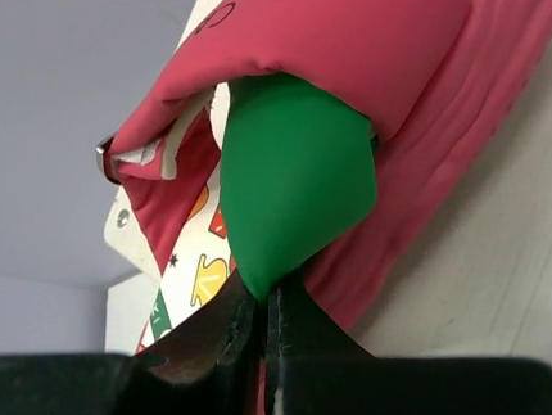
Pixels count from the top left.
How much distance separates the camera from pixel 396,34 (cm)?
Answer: Maybe 12 cm.
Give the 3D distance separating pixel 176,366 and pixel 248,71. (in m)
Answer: Best guess: 0.07 m.
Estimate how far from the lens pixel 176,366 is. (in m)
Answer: Around 0.07 m.
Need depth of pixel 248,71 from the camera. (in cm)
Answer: 12 cm or so.
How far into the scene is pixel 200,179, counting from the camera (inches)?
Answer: It's roughly 8 in from the lens.
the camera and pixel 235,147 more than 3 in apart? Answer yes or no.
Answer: Yes.
